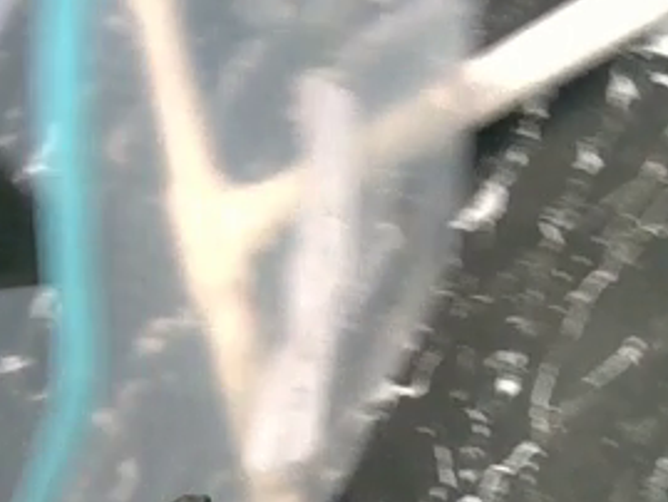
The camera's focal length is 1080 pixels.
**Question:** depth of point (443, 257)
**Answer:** Estimated at 49.7 cm.

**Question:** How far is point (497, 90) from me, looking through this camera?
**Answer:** I'd say 48.0 cm.

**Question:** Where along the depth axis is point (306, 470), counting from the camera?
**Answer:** Roughly 48.8 cm.

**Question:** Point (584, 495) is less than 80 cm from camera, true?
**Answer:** yes

